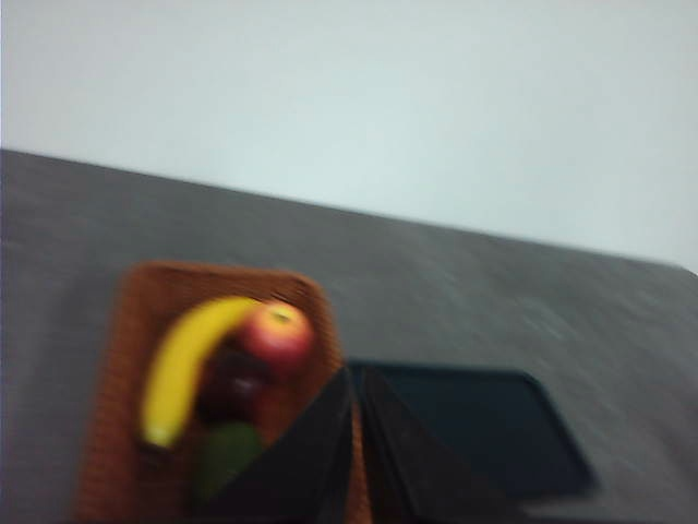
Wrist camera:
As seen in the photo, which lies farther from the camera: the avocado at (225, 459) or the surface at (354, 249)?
The surface at (354, 249).
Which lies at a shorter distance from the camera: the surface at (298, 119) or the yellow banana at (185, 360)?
The yellow banana at (185, 360).
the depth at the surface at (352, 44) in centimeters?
70.6 cm.
